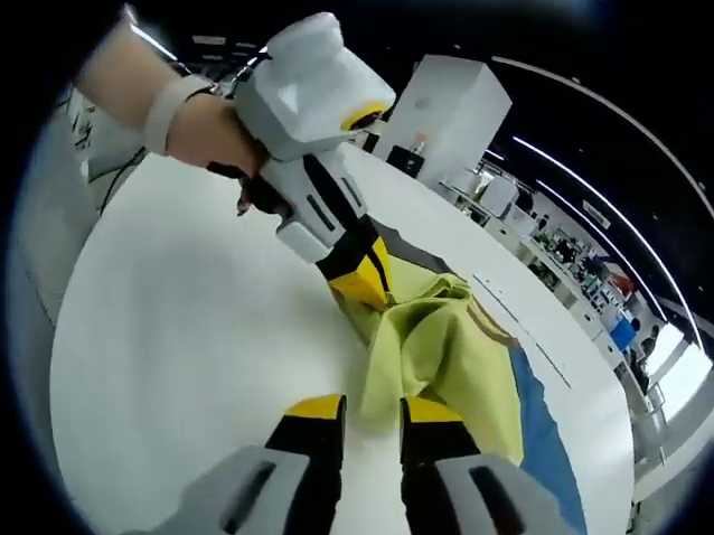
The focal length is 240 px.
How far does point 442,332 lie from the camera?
0.448 ft

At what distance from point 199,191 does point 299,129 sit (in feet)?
0.835

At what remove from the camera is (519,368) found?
0.719 ft

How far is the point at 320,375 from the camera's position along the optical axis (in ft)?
0.446

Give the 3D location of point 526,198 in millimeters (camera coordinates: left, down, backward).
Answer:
(-2879, -1256, -3169)

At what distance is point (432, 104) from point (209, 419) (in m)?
3.234

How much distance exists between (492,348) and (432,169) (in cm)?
272.1

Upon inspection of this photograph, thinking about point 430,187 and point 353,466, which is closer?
point 353,466

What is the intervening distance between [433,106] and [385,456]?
10.451 feet

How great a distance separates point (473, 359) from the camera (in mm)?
121

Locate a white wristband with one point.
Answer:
(169, 108)

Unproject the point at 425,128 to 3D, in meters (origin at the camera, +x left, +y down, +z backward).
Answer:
(-0.802, -1.714, -2.419)

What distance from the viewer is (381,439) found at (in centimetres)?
11.2

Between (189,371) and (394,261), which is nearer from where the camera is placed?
(189,371)

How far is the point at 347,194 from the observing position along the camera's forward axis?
0.170 meters

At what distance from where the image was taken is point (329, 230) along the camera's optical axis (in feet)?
0.466

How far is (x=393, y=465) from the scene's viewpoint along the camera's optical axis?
0.325 ft

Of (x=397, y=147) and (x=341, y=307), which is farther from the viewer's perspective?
(x=397, y=147)
